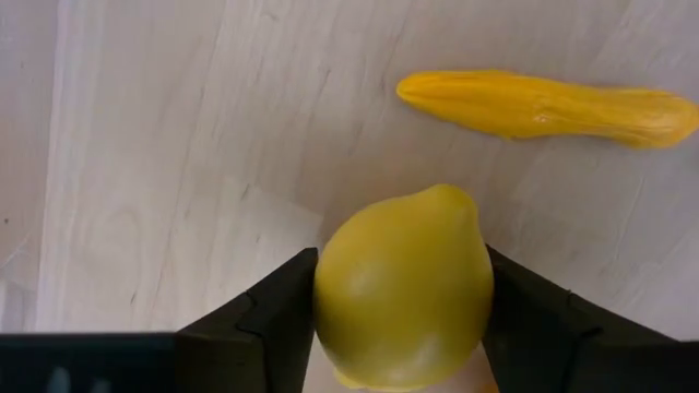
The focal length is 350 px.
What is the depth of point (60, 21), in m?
0.095
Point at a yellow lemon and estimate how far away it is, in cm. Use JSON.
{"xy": [404, 288], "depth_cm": 7.5}
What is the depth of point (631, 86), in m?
0.081
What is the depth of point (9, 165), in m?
0.113
